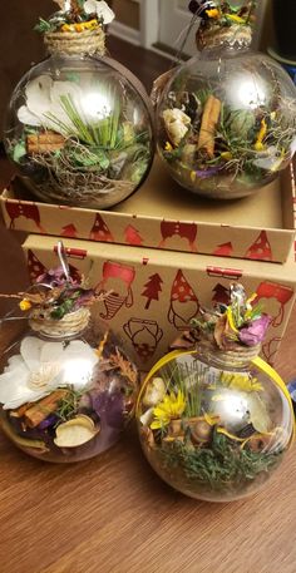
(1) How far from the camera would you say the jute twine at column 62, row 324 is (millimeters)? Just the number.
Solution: 444
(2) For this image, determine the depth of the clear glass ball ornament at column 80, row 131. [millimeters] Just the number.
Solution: 464
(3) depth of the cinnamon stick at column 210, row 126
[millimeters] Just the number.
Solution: 465
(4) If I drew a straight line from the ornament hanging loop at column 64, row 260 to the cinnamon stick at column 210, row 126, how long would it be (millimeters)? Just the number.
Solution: 106
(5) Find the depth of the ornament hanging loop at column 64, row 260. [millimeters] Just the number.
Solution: 466
